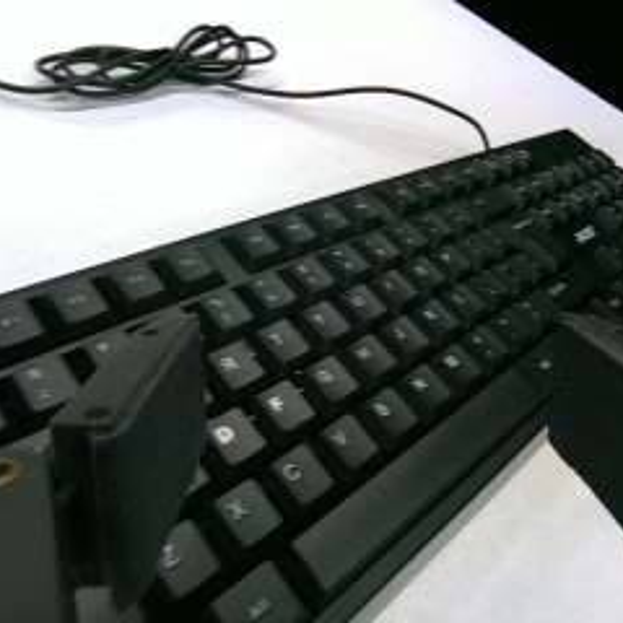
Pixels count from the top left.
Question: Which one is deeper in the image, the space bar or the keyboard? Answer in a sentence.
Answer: The keyboard is further.

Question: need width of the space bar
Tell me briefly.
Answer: 1.5 cm wide.

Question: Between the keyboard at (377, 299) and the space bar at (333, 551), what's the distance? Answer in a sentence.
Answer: I'd say 9.4 cm.

